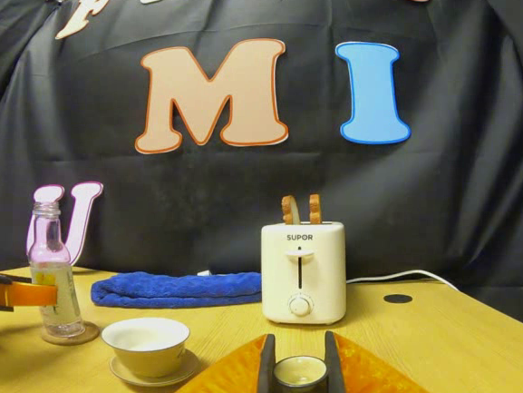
how wide would u say the boxy cream toaster at x=305, y=248 is
Answer:
About 12.8 centimetres.
